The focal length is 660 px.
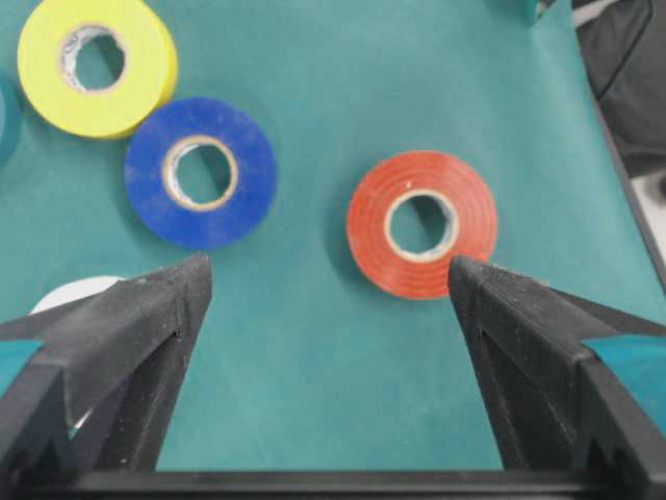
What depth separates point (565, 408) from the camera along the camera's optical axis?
0.11 metres

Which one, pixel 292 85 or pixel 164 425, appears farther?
pixel 292 85

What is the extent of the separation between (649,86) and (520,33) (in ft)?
1.35

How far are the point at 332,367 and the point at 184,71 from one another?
0.573ft

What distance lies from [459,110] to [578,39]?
0.243 ft

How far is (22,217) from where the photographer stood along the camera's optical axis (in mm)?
351

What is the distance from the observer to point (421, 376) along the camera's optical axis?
0.35 m

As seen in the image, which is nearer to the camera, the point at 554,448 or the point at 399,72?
the point at 554,448

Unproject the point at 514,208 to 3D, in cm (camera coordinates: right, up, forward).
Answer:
(10.1, 1.9, 35.0)

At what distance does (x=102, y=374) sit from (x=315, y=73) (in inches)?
10.66

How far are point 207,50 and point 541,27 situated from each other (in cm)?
17.5

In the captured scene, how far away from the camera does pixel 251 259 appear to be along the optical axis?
35.2cm

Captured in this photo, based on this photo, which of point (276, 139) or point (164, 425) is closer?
point (164, 425)

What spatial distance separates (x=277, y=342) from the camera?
1.161 feet

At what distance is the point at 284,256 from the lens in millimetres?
352

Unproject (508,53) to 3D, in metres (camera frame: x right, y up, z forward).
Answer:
(0.097, 0.100, 0.345)

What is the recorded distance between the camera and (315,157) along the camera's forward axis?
1.144 ft

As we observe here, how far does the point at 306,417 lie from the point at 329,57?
19.1 centimetres

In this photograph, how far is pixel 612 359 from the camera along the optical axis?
9.5 cm

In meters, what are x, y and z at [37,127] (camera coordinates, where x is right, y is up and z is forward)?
(-0.151, 0.062, 0.348)

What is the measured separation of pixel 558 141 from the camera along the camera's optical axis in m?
0.35
